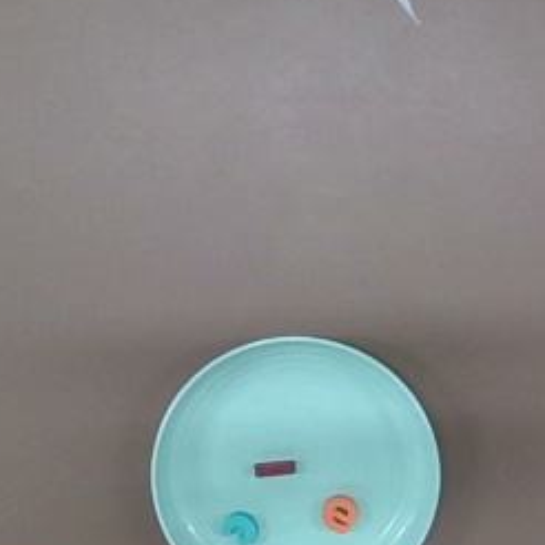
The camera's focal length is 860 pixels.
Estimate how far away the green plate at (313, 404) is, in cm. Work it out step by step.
True size ≈ 19.7 cm
Edge pixels: (151, 476), (439, 476)
Apparent size = 439 − 151 = 288 px
Distance from the camera = focal length × true size ÷ apparent size = 860 × 19.7 ÷ 288 = 58.8 cm
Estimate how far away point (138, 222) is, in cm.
59.5
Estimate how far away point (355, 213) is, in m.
0.60
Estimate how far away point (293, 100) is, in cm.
59.0
